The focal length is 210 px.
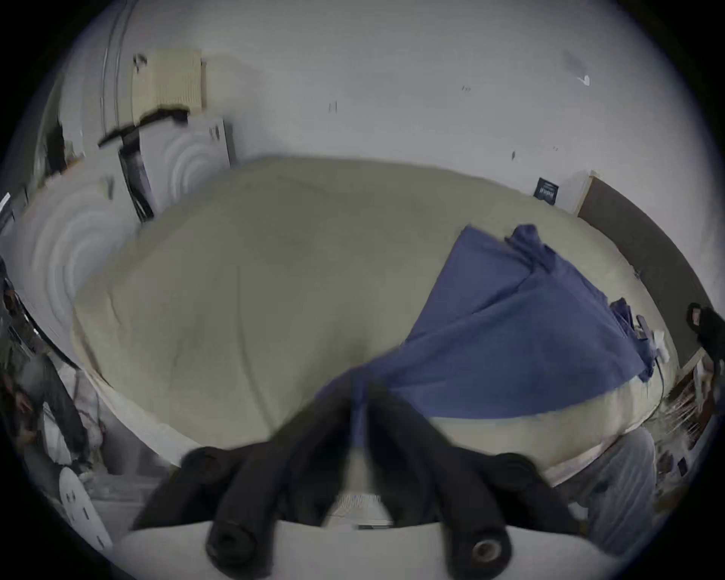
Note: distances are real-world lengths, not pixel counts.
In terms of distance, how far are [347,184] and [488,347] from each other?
52.9 cm

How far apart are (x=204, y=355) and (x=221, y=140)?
1.19 m

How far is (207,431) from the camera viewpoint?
139mm

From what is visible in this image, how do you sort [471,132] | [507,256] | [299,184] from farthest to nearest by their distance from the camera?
1. [471,132]
2. [299,184]
3. [507,256]

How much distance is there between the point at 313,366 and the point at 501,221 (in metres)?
0.55

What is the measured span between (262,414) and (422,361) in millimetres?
157

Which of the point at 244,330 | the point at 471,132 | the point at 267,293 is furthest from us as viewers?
the point at 471,132

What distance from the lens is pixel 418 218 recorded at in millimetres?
416

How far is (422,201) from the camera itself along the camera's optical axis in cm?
48.8

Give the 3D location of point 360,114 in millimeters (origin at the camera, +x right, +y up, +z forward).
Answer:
(-14, 865, 821)

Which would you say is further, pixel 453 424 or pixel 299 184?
pixel 299 184

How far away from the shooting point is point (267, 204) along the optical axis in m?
0.45

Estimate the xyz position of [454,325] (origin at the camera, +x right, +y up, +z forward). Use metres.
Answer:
(0.095, -0.036, 0.209)

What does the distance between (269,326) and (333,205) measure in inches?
12.16

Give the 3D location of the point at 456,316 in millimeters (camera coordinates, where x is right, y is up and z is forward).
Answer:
(105, -29, 225)

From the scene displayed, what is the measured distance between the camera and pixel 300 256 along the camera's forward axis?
1.035 feet

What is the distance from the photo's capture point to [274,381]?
0.610 feet

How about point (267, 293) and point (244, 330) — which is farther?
point (267, 293)

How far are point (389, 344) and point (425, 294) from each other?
9.0 cm

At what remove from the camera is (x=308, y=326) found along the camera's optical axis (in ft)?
0.77

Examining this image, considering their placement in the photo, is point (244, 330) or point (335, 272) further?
point (335, 272)

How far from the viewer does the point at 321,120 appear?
2.805 ft

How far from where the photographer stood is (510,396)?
0.511 feet
